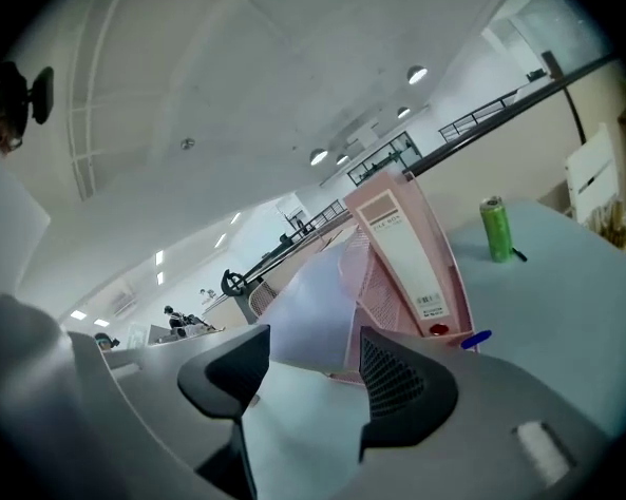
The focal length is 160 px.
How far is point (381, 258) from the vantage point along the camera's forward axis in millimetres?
191

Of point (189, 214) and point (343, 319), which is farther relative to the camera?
point (189, 214)

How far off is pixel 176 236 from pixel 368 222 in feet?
9.61

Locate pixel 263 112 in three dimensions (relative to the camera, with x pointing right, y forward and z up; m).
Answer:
(-1.016, 2.561, 2.820)

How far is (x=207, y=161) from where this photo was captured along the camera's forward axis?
247.7 cm

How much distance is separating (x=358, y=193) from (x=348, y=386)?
1.256ft

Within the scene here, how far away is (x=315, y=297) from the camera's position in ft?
0.55

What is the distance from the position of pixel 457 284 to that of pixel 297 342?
23.6cm

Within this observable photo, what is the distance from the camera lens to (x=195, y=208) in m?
2.36

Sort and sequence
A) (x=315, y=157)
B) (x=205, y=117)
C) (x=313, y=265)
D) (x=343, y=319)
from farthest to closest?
(x=315, y=157) → (x=205, y=117) → (x=313, y=265) → (x=343, y=319)

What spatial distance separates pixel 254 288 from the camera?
3.247ft

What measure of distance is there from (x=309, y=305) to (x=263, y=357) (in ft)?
0.28

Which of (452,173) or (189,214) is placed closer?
(452,173)

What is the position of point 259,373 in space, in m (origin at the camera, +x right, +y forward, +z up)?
(-0.031, 0.075, -0.071)

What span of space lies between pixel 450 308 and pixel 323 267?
18.8 centimetres

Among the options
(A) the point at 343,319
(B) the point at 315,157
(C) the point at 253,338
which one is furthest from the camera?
(B) the point at 315,157

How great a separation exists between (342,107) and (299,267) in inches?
211.89

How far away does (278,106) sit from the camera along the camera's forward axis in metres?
2.64

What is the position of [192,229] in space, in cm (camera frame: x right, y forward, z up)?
(-203.1, 229.5, 34.7)

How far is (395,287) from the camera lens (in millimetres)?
192

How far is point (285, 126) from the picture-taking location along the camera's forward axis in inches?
129.85

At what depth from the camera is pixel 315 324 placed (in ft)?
0.46

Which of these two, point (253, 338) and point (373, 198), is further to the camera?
point (373, 198)
